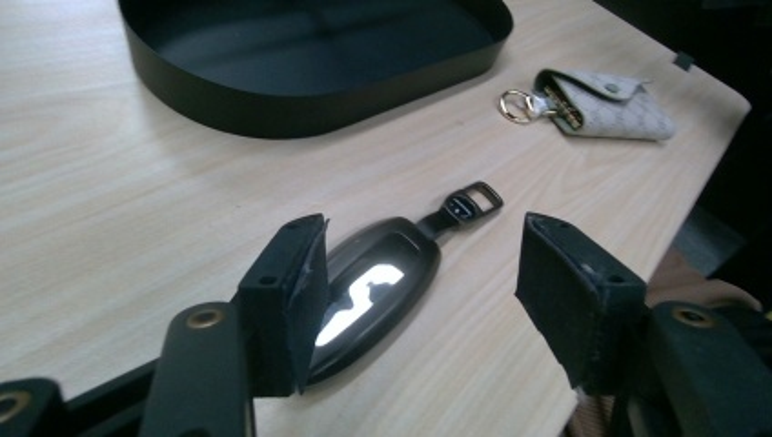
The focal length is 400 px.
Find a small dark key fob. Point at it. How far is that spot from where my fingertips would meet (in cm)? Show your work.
Where the fingertips would meet: pixel (419, 244), depth: about 11.4 cm
Small dark key fob: pixel (385, 261), depth: about 17.0 cm
Forward = object depth - fingertip depth = 17.0 - 11.4 = 5.6 cm
Right of the fingertips: about -1.0 cm
Down from the fingertips: about 1.1 cm
Total distance = sqrt(forward^2 + right^2 + down^2) = sqrt(5.6^2 + (-1.0)^2 + 1.1^2) = 5.8 cm
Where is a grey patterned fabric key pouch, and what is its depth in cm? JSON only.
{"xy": [596, 104], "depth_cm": 29.2}
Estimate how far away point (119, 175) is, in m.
0.176
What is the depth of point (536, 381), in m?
0.172
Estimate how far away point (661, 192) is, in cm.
28.7
